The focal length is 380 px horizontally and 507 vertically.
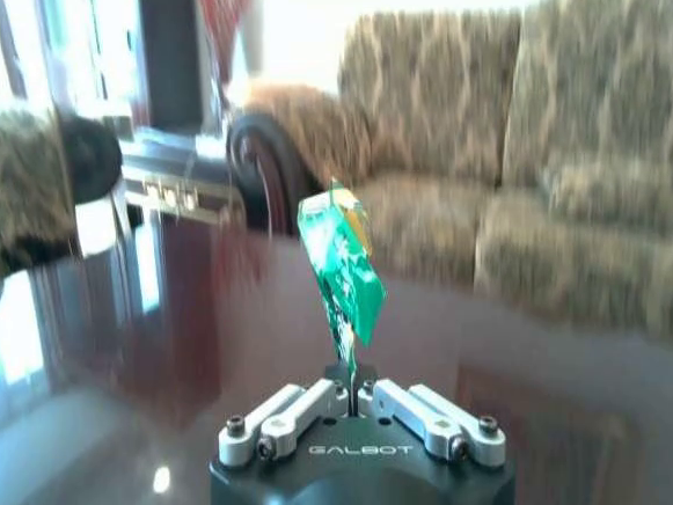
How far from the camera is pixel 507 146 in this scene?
146.6cm

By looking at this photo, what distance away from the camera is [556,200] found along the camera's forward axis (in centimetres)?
106.9

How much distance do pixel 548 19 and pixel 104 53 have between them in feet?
7.900

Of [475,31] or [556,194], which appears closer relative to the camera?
[556,194]

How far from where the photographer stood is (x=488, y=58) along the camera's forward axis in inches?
58.15

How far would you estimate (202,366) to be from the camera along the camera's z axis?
0.449 meters

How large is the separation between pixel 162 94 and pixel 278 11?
79.6 centimetres

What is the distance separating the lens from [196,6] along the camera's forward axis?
2.378 m

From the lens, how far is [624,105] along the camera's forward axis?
1.293 metres

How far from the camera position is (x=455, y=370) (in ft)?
1.493

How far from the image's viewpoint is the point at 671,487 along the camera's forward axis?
0.334 m

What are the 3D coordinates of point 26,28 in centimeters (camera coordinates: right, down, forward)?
(-225.5, -122.0, 266.6)

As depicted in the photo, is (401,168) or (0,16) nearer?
(401,168)

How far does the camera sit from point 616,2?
4.251 feet

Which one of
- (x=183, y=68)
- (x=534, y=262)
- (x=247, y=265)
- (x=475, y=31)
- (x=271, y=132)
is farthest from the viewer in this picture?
(x=183, y=68)

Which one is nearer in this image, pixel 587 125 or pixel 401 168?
pixel 587 125

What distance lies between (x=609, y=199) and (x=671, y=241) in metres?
0.149

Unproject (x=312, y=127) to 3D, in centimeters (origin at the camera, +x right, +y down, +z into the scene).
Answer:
(-8.5, -33.4, 133.6)

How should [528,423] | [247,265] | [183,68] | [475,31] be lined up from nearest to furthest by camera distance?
[528,423], [247,265], [475,31], [183,68]

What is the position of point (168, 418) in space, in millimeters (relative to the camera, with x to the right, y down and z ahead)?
(-173, 128, 382)

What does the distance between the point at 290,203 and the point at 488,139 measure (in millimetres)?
816

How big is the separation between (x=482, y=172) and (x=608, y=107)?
1.424 feet

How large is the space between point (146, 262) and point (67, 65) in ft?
8.079
